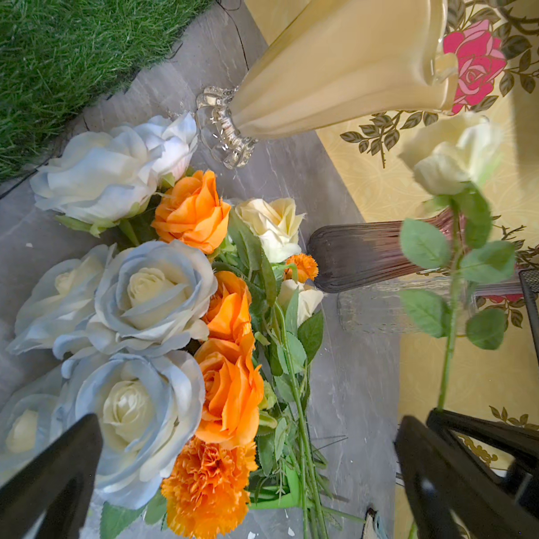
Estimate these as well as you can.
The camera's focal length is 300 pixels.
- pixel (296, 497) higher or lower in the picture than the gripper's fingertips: lower
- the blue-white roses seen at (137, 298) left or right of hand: left
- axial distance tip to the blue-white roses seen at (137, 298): 3 in
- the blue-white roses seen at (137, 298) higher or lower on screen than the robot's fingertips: higher
